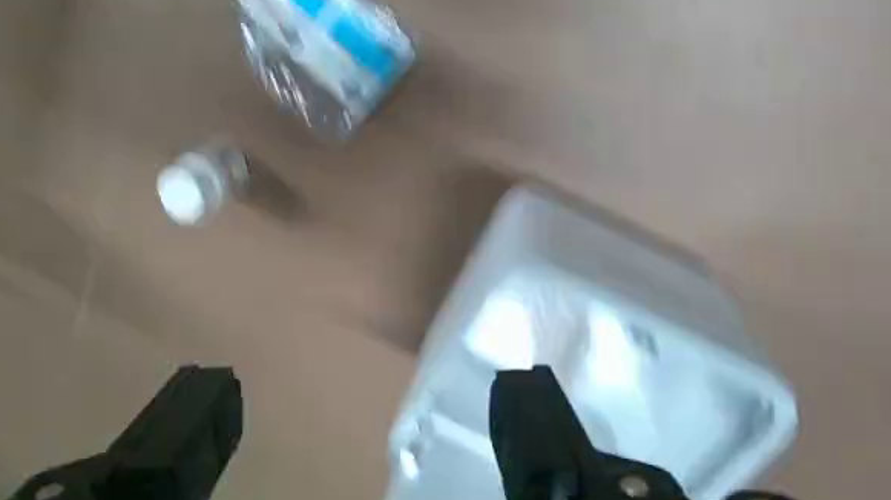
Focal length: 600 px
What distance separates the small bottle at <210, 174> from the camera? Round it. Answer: 35 centimeters
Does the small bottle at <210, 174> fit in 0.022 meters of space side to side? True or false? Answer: false
